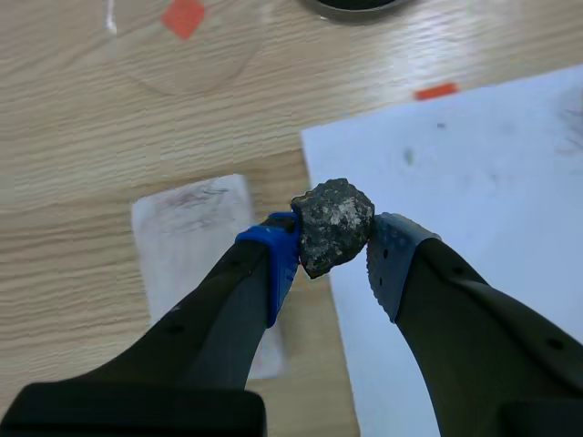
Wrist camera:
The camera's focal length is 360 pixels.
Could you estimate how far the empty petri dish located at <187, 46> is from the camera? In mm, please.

~191 millimetres

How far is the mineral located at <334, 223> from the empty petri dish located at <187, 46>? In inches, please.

~5.5 inches

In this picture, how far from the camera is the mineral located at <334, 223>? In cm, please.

~11.5 centimetres

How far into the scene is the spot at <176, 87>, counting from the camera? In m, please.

~0.191 metres

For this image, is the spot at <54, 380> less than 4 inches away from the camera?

nope

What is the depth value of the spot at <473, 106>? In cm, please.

~17.4 centimetres

